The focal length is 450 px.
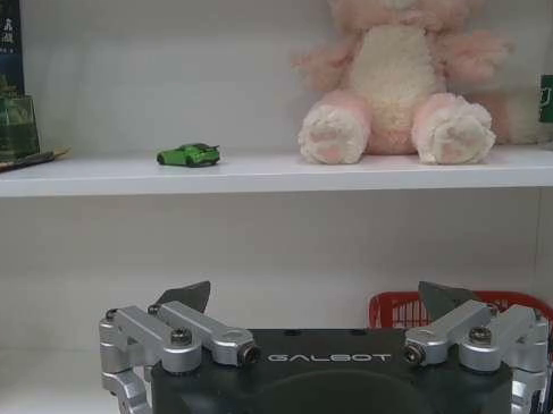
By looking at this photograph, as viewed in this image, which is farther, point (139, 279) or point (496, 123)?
point (139, 279)

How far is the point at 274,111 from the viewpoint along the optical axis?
65.4 cm

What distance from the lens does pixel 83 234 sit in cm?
74.1

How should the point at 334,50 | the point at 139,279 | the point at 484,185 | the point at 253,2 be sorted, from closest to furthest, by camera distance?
the point at 484,185, the point at 334,50, the point at 253,2, the point at 139,279

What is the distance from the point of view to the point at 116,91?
676 millimetres

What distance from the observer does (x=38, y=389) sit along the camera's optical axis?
0.70 metres

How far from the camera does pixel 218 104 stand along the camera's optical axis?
66.2 cm

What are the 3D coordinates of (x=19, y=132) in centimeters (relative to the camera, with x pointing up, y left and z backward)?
(9.7, 33.2, -58.4)

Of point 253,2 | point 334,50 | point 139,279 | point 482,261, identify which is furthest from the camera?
point 139,279

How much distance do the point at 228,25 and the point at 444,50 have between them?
30.3 centimetres

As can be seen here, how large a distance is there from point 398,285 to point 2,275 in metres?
0.66

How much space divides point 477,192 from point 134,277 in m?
0.56

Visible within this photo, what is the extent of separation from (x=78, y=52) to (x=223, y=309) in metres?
0.46

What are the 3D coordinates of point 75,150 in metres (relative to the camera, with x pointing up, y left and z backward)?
(0.089, 0.314, -0.707)

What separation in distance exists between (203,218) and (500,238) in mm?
453

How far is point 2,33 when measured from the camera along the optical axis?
0.61 metres

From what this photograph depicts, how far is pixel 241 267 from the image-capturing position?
0.72 metres

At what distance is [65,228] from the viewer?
74.2 centimetres

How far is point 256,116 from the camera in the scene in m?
0.66

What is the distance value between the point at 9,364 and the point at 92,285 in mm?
189

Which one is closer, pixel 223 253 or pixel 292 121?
pixel 292 121

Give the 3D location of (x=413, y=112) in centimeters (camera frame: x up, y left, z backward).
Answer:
(10.5, -15.3, -48.6)

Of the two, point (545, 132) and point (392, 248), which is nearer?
point (545, 132)
